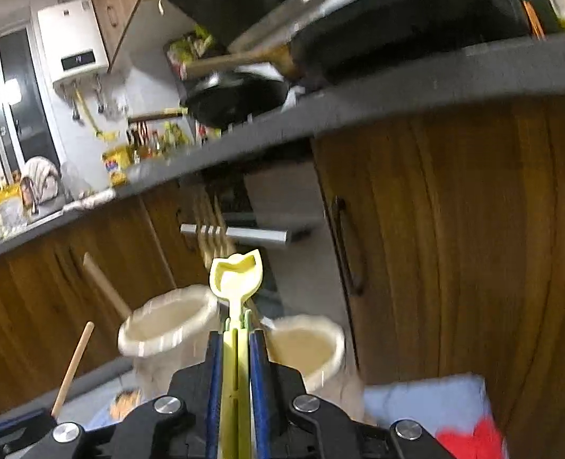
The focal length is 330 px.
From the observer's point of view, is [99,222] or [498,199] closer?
[498,199]

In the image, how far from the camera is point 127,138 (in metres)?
1.621

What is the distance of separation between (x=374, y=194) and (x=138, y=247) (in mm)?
1172

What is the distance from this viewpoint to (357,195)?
0.426 meters

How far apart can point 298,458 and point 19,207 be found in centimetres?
190.8

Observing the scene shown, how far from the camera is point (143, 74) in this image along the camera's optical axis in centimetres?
156.5

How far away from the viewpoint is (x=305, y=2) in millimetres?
905

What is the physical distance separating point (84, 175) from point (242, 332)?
6.034 ft

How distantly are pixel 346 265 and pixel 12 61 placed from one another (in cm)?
233.4

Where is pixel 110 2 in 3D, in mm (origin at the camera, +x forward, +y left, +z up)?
(1218, 818, 1221)

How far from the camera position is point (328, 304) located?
0.566 meters

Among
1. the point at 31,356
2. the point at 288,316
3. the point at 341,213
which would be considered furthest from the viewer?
the point at 31,356

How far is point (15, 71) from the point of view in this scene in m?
1.394

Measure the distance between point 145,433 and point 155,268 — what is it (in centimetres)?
140.9

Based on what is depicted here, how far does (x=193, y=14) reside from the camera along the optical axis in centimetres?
111.1

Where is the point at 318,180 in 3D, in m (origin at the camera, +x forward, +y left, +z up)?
(0.471, -0.053, 0.071)

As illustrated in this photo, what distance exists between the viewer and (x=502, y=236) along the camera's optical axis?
0.280 meters

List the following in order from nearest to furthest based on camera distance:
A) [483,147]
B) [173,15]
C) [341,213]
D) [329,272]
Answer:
[483,147], [341,213], [329,272], [173,15]

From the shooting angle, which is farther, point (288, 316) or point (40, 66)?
point (40, 66)

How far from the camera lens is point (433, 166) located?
0.322m

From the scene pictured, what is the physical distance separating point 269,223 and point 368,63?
0.371 meters

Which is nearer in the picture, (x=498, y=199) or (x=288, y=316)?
(x=498, y=199)

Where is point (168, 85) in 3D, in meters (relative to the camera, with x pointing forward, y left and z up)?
(1.650, 0.613, 0.839)
